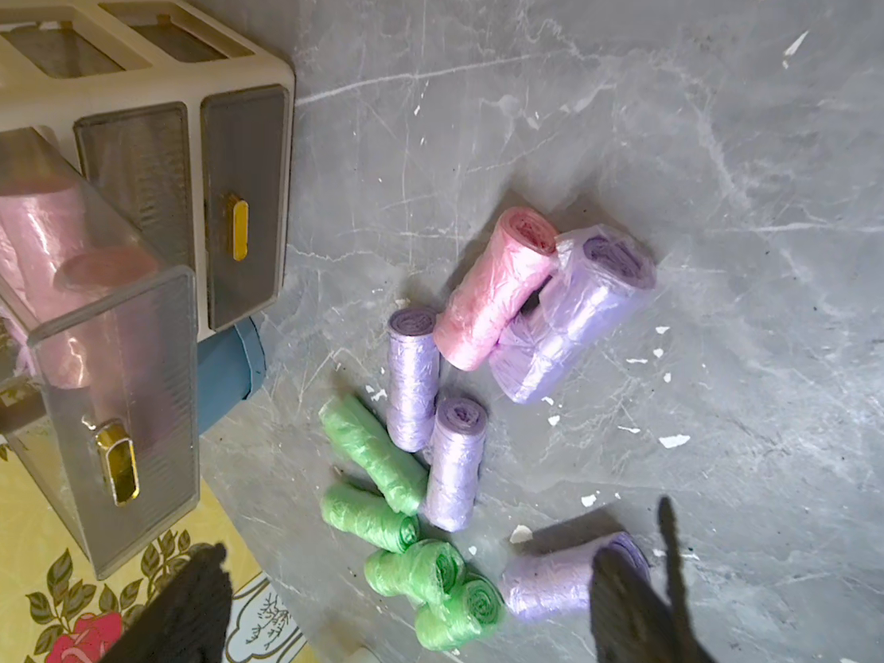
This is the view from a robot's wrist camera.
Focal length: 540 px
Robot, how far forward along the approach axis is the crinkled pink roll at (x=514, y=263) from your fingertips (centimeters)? 18.7
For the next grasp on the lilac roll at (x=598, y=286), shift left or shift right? right
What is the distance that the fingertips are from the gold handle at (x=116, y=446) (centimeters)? 19.7
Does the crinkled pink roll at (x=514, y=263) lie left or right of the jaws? right
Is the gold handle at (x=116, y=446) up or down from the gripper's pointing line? down
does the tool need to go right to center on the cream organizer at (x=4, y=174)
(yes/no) no
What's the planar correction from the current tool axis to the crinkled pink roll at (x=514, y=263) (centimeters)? 5.9 to the right and 3.2 down
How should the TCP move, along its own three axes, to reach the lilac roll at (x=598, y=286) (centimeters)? 9.2 to the right, 2.8 down and 15.7 forward
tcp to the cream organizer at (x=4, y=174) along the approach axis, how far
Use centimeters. 18.9
